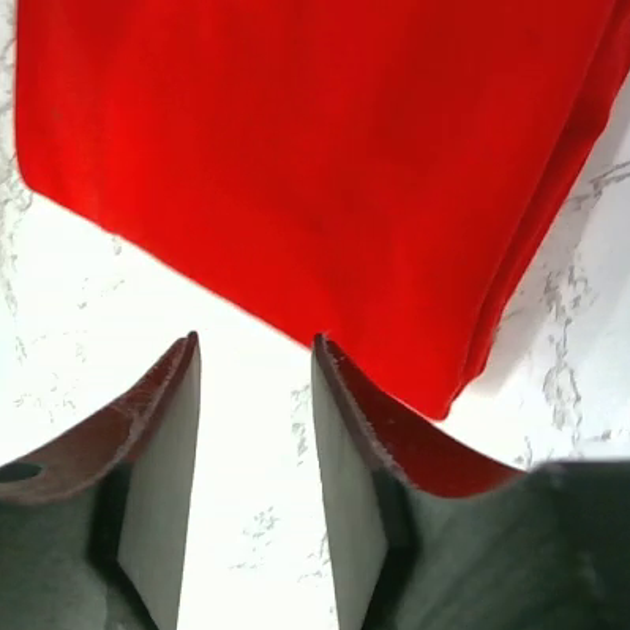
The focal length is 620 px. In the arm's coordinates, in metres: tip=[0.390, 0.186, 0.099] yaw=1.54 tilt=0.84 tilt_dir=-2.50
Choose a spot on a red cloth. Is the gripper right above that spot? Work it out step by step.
Red cloth: pixel (330, 95)
Going straight down, the gripper lands at: (373, 287)
Offset right in the image ~ -0.019 m
Offset up in the image ~ 0.061 m
Image right, in the arm's axes = (cos(yaw), sin(yaw)) = (cos(1.54), sin(1.54)) = (0.031, 1.000)
Image up, in the arm's axes = (-sin(yaw), cos(yaw)) = (-1.000, 0.031)
Move = offset right * image right + offset up * image up = -0.019 * (0.031, 1.000) + 0.061 * (-1.000, 0.031) = (-0.062, -0.017) m
Target = tip + move = (0.390, 0.186) + (-0.062, -0.017) = (0.328, 0.169) m
Length of the move = sqrt((-0.062)**2 + (-0.017)**2) = 0.064 m
Lined up (within 0.02 m)? 0.064 >= 0.02, so no
